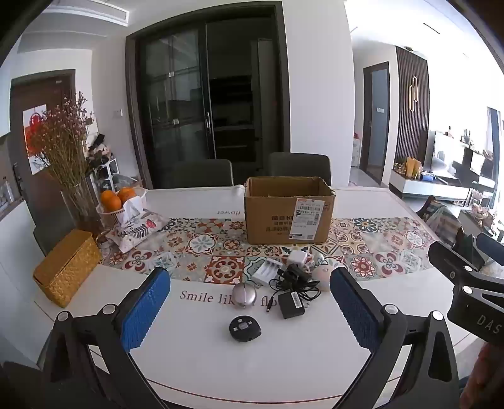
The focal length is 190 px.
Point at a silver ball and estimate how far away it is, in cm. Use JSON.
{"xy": [245, 294], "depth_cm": 37.9}
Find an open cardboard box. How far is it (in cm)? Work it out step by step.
Location: (288, 211)
Edge pixels: (244, 210), (333, 210)
Span in the image = 333 - 244 = 89 px
True span: about 23.1 cm
Depth = focal length * true span / span in the image = 190 * 23.1 / 89 = 49.3 cm
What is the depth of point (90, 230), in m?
0.564
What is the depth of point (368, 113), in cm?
290.5
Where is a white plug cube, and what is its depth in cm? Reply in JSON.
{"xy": [296, 256], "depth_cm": 46.5}
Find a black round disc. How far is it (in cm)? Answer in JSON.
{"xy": [245, 328], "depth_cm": 31.1}
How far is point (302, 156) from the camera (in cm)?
104.3
